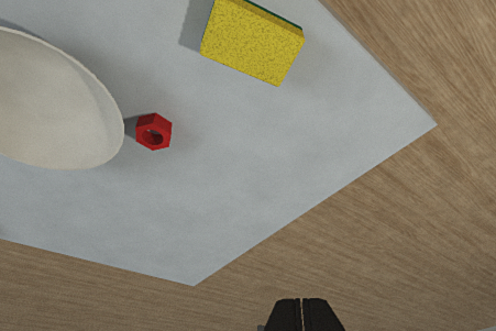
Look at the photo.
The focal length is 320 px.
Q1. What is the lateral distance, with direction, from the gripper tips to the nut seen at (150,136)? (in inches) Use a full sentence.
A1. The left-right offset of the nut seen at (150,136) with respect to the end effector is 6 in left.

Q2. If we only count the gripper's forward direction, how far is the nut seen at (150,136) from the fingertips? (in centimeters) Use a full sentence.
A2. Along the tool axis, the nut seen at (150,136) sits beyond the tool tip by 29 cm.

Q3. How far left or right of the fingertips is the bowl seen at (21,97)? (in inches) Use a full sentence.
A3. Measured left/right from the fingertips, the bowl seen at (21,97) sits 11 in left.

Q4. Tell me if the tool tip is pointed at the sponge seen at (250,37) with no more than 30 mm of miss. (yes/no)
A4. No.

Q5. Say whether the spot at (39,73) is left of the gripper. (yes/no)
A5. Yes.

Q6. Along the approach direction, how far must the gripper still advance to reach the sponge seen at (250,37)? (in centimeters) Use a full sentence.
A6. Along where the gripper points, the separation between its tips and the sponge seen at (250,37) is 24 cm.

